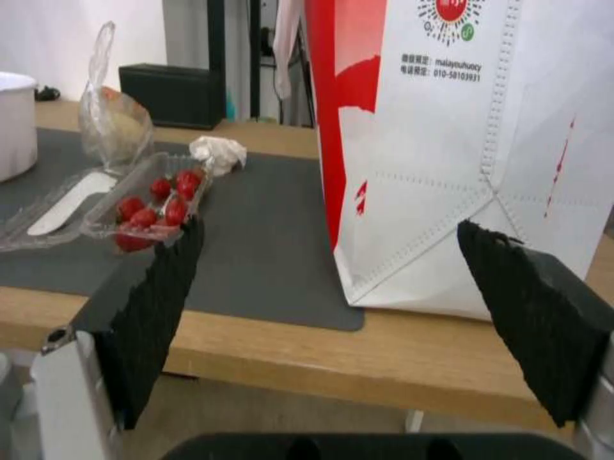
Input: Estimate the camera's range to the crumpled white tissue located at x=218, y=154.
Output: Around 50.5 cm.
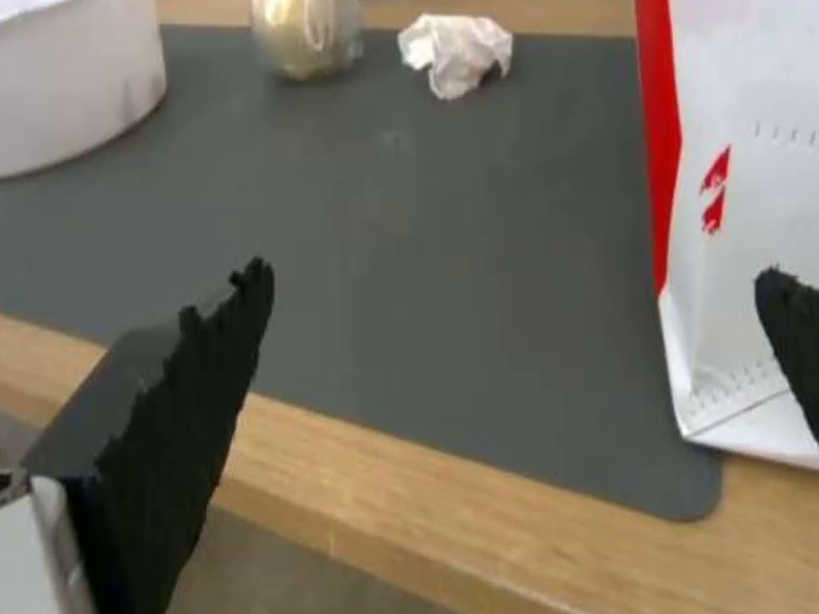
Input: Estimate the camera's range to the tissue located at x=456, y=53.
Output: Around 46.7 cm.
